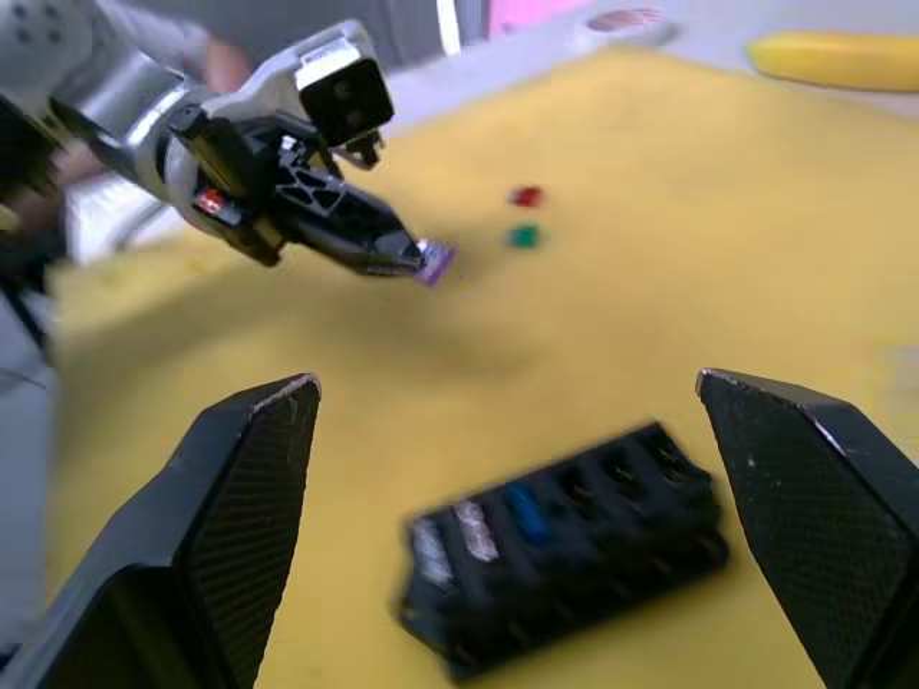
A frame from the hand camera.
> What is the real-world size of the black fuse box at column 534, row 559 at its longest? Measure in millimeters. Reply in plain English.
My estimate is 102 millimetres.
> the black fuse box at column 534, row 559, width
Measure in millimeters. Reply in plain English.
About 47 millimetres, judging by the image.
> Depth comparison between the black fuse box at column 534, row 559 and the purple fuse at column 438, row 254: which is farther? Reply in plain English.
The purple fuse.
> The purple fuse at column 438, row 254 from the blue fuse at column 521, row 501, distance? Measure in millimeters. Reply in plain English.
Just about 118 millimetres.
